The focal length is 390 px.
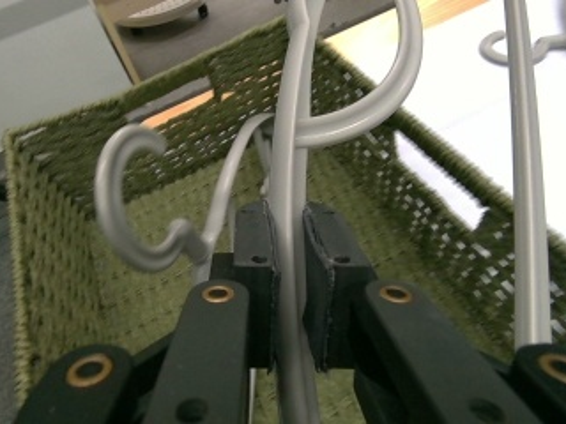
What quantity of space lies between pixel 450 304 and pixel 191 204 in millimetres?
234

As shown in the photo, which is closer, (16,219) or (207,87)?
(16,219)

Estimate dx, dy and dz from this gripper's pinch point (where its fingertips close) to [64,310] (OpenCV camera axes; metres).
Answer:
(-0.143, 0.058, 0.126)

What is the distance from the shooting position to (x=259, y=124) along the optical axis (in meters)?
0.351

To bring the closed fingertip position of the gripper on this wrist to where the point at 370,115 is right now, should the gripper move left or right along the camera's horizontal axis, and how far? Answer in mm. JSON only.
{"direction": "right", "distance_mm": 24}

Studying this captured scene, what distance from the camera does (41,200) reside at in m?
0.282

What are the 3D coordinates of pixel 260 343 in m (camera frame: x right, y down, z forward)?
(-0.005, 0.027, 0.079)

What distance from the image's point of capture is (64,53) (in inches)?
45.38

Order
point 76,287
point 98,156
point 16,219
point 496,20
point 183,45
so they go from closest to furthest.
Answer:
1. point 16,219
2. point 76,287
3. point 98,156
4. point 496,20
5. point 183,45

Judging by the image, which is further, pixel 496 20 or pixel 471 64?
pixel 496 20

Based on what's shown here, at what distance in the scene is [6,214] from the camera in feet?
3.888

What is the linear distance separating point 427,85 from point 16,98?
1.262 meters

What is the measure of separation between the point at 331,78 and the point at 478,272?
179 millimetres

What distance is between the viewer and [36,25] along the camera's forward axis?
41.85 inches

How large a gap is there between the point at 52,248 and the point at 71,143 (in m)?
0.095

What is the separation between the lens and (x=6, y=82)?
43.60 inches

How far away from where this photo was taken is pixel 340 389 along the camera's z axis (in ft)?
0.867

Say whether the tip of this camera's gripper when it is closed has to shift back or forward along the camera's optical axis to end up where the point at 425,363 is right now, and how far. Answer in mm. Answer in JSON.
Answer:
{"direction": "back", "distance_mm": 57}

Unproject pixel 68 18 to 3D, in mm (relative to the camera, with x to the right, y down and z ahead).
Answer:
(-652, -589, 1101)

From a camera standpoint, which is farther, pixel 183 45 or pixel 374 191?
pixel 183 45

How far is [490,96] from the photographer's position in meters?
0.413

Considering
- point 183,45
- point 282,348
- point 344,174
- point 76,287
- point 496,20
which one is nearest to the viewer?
point 282,348

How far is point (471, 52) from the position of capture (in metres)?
0.458

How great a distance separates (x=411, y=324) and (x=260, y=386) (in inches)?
9.12

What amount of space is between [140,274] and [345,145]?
0.709 feet

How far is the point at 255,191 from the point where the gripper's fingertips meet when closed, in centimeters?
25.5

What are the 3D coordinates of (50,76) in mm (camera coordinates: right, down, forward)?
(-752, -439, 1170)
